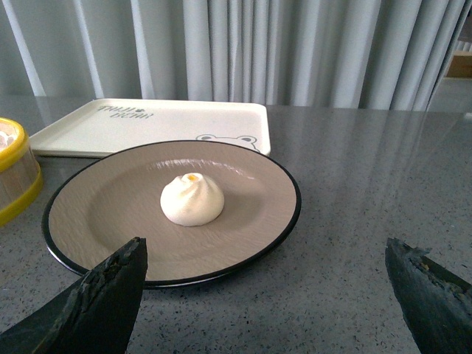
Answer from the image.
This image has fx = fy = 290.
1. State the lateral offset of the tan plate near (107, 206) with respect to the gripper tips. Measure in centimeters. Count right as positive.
-13.1
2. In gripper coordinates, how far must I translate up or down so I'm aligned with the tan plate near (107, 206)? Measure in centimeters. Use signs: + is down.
9.1
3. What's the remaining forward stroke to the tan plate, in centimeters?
15.3
